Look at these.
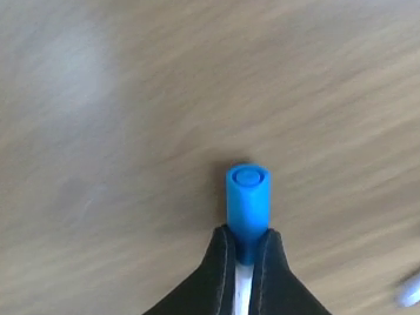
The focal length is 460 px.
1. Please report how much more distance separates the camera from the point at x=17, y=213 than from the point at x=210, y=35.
I'd say 3.3 cm.
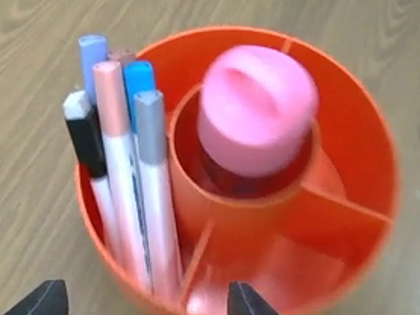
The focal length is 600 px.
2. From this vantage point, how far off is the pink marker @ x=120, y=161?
About 25.9 cm.
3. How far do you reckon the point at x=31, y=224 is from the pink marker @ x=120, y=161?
I get 12.3 cm.
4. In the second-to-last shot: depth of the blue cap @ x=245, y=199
About 13.0 cm.
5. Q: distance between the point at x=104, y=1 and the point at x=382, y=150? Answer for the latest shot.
Close to 23.4 cm.
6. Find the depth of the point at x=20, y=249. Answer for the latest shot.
Roughly 34.6 cm.
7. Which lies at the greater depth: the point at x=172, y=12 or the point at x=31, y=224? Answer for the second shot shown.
The point at x=172, y=12 is the more distant one.
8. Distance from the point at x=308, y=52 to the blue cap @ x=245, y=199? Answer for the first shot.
They're about 4.4 cm apart.
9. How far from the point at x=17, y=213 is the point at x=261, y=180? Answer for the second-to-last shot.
Straight line: 7.6 cm.
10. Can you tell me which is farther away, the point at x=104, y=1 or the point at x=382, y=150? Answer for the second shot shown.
The point at x=104, y=1 is more distant.
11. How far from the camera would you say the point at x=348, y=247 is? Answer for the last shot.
Depth: 30.1 cm.
